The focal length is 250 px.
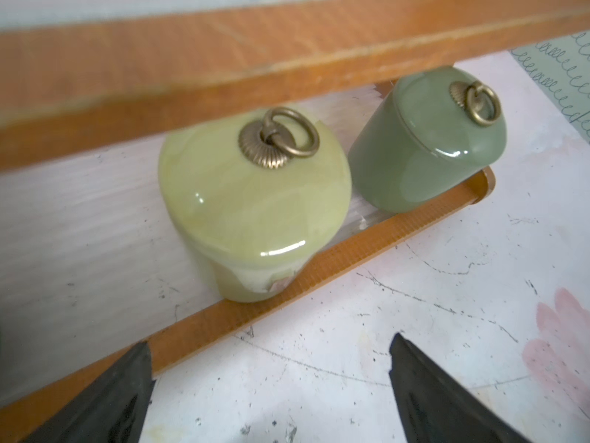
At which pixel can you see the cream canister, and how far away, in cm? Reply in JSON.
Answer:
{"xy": [253, 199], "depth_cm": 8.6}

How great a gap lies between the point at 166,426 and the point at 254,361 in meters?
0.060

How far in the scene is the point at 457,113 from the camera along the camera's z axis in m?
0.147

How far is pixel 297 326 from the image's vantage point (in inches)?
7.32

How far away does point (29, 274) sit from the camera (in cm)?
14.4

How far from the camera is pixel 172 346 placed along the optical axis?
0.139 meters

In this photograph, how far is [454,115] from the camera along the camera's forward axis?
0.147 m

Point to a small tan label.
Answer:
[278, 284]

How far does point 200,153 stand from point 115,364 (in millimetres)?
72

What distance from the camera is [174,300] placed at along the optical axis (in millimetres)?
165

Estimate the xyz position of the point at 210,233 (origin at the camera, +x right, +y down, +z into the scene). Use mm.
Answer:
(-29, 4, 82)

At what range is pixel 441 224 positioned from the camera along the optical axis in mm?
256

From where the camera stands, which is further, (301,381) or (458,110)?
(301,381)

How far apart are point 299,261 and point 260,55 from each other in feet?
0.225

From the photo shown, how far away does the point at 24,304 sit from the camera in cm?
13.9

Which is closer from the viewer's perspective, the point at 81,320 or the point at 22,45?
the point at 22,45

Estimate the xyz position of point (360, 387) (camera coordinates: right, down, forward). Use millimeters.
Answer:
(46, 111, 185)

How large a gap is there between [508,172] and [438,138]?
0.233m

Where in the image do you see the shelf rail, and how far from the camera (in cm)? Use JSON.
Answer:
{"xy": [153, 76], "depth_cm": 3.6}

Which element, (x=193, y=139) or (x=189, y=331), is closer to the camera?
(x=193, y=139)
